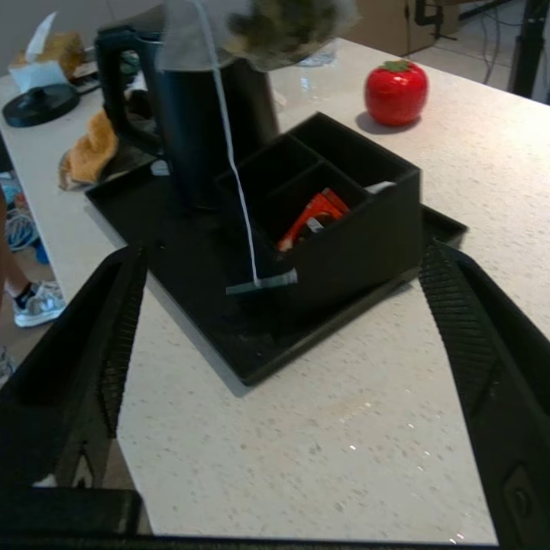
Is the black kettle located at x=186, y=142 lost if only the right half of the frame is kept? Yes.
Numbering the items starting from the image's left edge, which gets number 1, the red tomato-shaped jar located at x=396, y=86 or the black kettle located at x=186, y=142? The black kettle.
